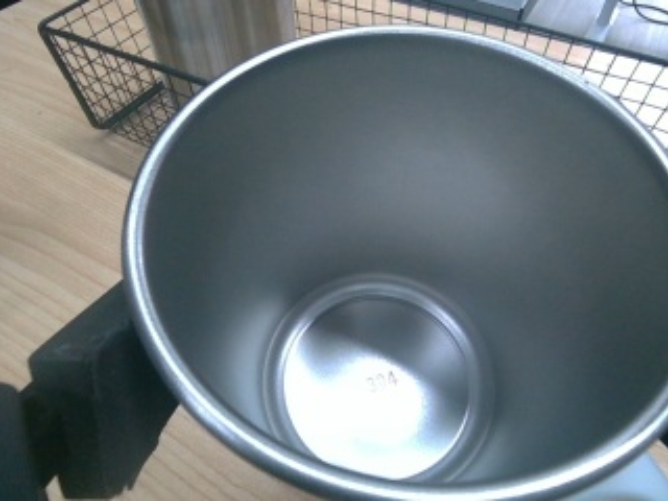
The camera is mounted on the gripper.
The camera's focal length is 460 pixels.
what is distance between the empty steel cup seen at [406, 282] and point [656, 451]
I'd say 154 millimetres.
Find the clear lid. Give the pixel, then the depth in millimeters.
I don't see a clear lid.
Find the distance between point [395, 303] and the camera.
Depth: 130 millimetres.
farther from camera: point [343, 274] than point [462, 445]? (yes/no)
Yes
